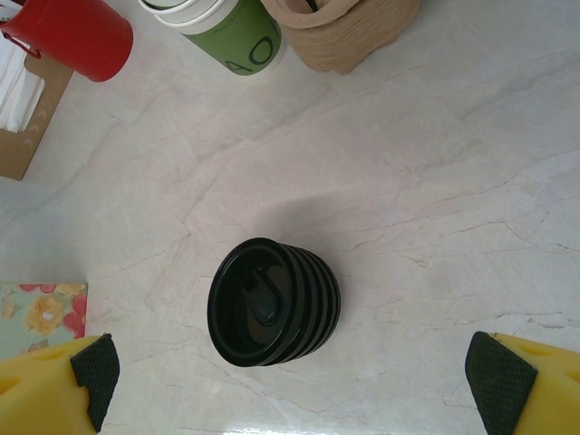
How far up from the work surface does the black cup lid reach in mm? 81 mm
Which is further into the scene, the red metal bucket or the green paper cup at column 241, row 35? the red metal bucket
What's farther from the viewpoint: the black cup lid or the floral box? the floral box
